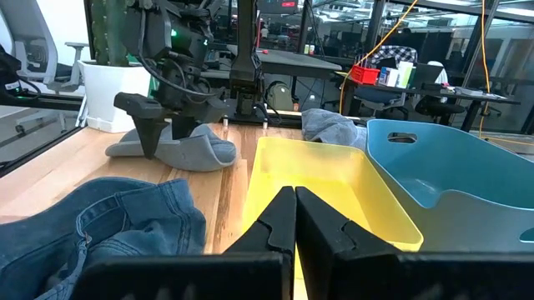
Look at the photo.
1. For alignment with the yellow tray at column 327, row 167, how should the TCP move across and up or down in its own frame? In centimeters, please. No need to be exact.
9 to the right / 15 down
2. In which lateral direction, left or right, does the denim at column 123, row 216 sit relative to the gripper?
left
